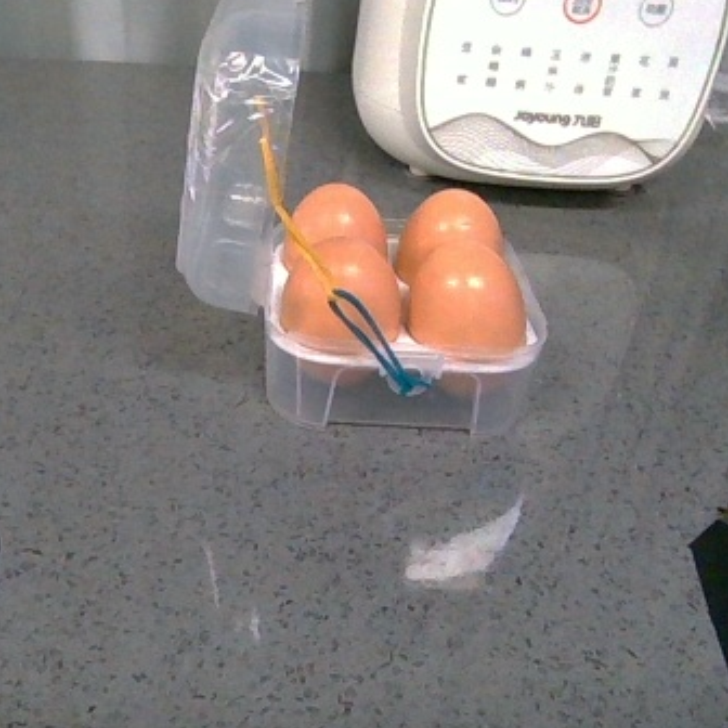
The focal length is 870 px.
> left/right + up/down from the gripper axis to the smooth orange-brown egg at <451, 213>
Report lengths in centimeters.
right 6.2 centimetres and down 5.3 centimetres
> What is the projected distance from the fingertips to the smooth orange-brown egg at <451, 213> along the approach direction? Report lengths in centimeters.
~23.8 centimetres
